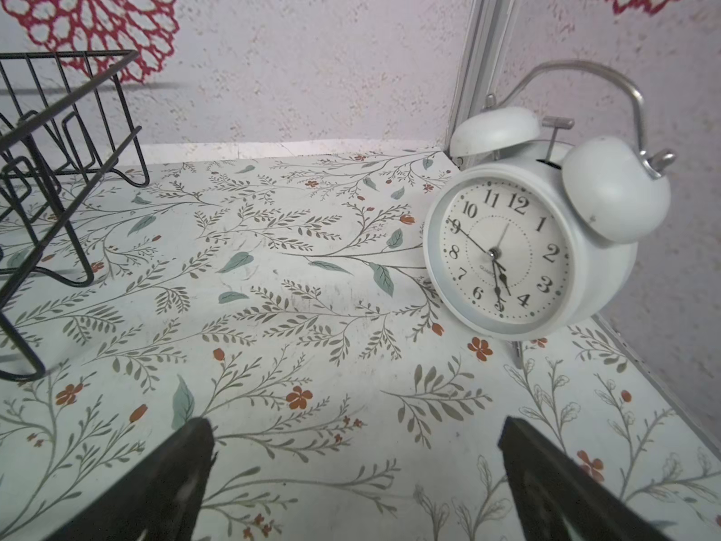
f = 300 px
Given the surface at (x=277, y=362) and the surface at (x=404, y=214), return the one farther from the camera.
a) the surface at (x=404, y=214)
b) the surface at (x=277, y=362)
a
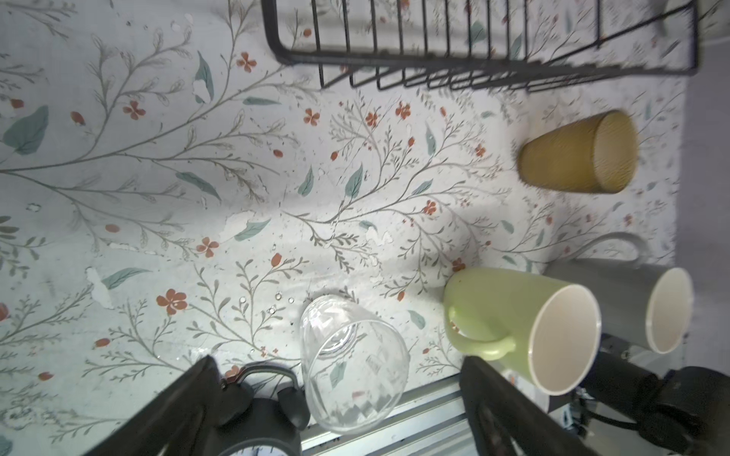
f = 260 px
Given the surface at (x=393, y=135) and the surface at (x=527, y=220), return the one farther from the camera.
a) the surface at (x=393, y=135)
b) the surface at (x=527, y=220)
b
